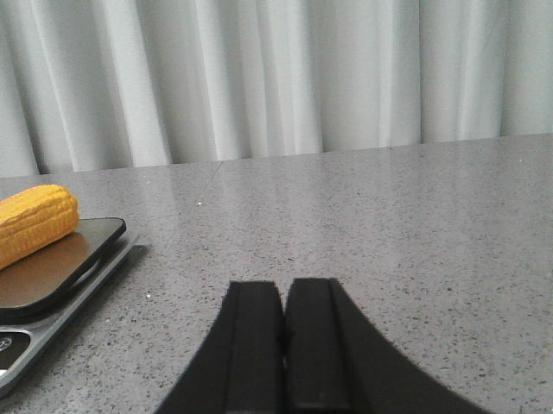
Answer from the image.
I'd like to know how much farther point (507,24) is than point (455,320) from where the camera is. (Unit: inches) 14.2
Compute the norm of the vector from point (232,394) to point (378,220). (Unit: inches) 14.6
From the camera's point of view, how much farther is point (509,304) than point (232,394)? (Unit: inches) 8.3
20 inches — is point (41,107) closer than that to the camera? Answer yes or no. no
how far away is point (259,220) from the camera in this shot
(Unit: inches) 17.8
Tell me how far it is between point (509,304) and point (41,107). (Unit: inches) 29.2
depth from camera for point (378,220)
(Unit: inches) 16.7
